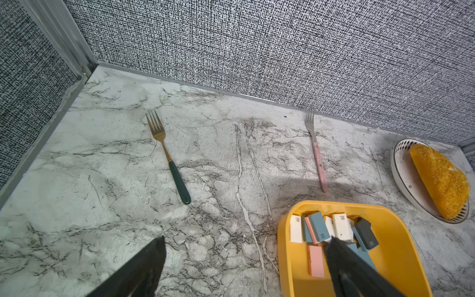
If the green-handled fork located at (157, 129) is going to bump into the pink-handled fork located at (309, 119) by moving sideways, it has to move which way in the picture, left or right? right
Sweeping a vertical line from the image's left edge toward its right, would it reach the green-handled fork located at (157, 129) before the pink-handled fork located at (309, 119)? yes
